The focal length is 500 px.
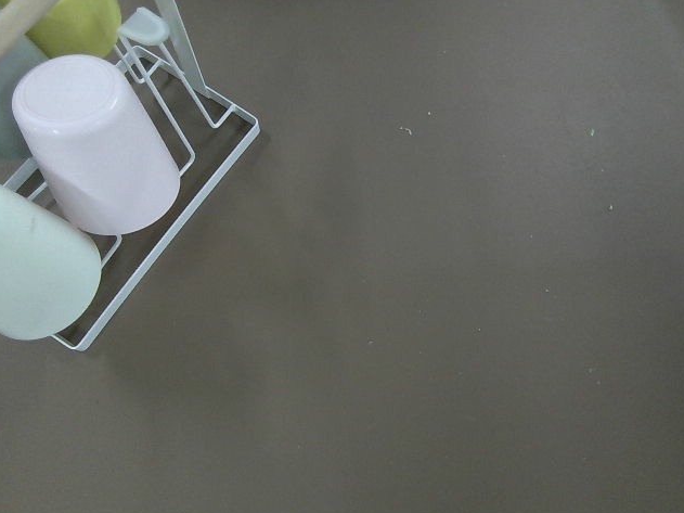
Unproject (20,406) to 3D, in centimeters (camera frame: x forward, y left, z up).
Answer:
(35.9, 23.1, -10.7)

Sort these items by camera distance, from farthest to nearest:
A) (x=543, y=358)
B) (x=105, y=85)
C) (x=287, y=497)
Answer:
(x=543, y=358)
(x=287, y=497)
(x=105, y=85)

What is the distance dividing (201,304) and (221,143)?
0.136 meters

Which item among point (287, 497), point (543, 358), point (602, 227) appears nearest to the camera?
point (287, 497)

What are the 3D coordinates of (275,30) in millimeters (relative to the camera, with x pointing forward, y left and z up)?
(460, 60, 205)

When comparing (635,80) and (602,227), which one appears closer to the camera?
(602,227)

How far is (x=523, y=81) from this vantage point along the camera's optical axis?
1.509ft

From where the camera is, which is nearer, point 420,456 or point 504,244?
point 420,456

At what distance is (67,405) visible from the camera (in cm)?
36.1

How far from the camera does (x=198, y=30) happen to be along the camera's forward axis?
0.456m

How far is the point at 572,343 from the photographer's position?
1.293 feet

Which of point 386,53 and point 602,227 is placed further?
point 386,53

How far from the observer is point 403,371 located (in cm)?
38.1

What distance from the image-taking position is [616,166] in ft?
1.446

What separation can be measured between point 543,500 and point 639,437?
89mm

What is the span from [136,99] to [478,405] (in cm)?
30.8

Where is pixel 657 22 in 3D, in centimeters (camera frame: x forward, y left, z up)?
(48.8, -30.6, 22.8)

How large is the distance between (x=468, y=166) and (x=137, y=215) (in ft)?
0.887

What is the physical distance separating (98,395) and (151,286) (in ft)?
0.283

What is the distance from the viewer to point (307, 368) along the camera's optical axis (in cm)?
37.7

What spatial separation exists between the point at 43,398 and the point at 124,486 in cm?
8.7

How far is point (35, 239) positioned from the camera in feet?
0.840

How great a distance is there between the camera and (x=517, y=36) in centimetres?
47.4
